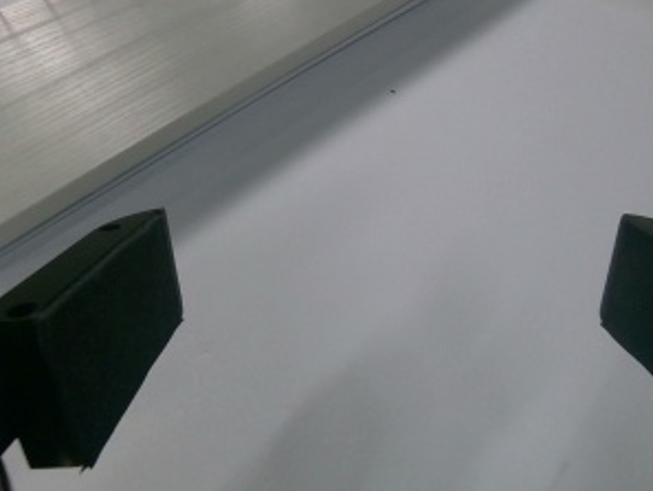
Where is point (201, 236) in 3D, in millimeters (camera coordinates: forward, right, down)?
(192, -49, -3)

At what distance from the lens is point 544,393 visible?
0.484 feet

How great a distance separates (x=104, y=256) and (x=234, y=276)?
0.102m

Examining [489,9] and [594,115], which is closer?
[594,115]

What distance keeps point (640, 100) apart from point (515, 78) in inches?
2.44

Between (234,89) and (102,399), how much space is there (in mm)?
175

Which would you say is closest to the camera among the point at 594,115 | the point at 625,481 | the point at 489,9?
the point at 625,481

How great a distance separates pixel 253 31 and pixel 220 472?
205 mm

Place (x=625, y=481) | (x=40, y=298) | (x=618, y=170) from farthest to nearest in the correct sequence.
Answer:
(x=618, y=170), (x=625, y=481), (x=40, y=298)

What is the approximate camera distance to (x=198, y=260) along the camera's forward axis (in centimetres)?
18.6

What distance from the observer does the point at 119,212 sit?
0.664 ft

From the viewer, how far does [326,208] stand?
197 mm

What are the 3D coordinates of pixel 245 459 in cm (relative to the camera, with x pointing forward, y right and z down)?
(14.3, -2.4, 6.3)

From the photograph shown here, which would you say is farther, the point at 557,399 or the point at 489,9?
the point at 489,9

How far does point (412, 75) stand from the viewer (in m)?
0.243

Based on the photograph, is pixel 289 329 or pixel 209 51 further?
pixel 209 51

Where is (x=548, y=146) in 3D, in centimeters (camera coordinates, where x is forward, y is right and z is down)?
(21.0, 10.1, -4.5)

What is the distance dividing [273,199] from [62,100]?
0.111 m

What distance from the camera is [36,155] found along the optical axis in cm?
20.3

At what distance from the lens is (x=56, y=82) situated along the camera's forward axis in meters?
0.231

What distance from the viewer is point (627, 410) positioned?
142mm

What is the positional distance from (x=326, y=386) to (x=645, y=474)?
0.097 metres

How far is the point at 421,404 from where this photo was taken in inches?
5.84
